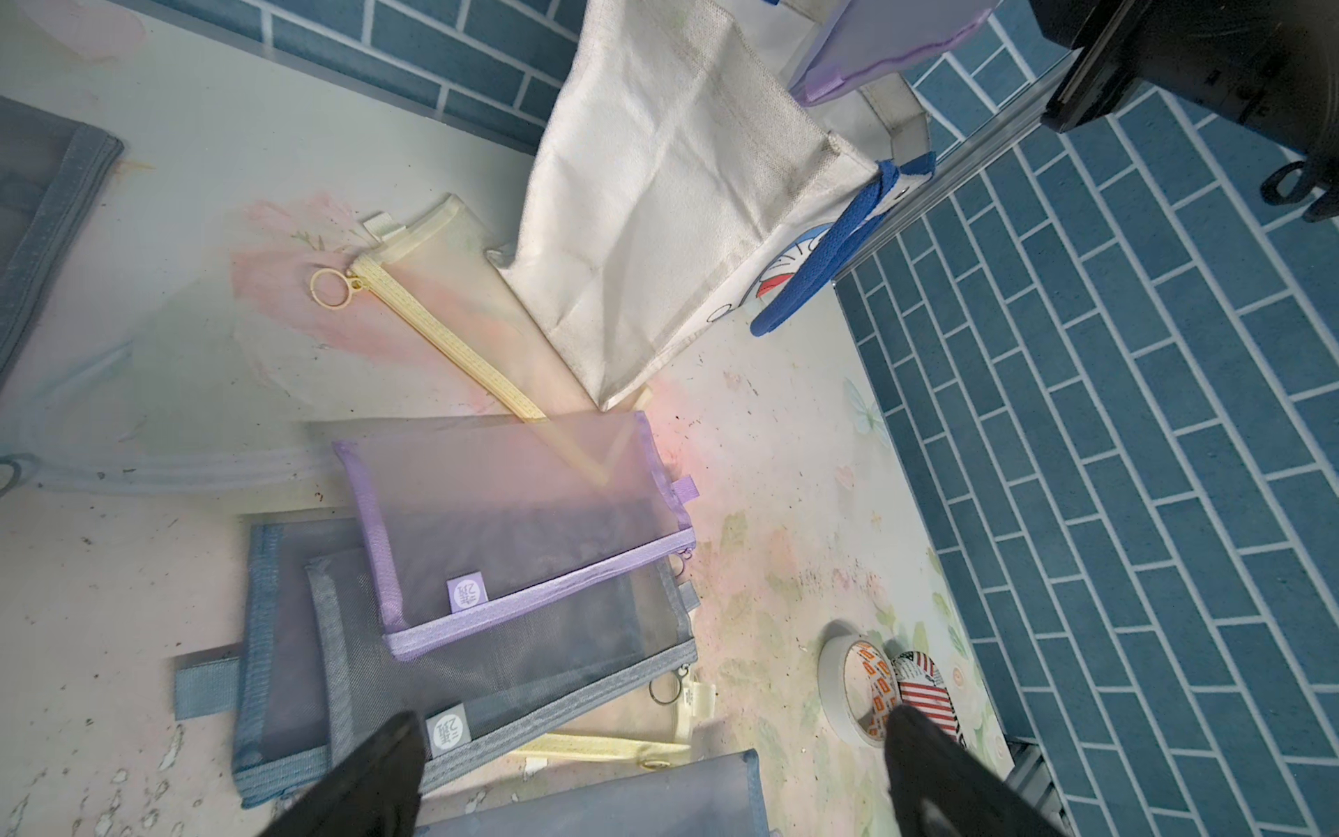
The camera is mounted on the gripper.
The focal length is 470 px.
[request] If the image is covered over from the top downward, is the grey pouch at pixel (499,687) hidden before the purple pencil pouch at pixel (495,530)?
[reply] no
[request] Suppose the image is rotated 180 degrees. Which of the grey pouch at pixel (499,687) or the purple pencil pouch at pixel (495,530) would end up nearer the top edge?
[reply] the grey pouch
